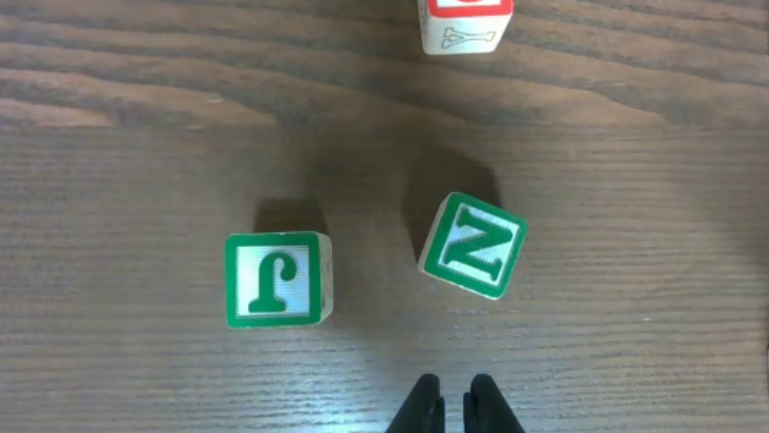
<question>Can I get the width of the green cube at (473, 246)?</question>
<answer>About 31 millimetres</answer>
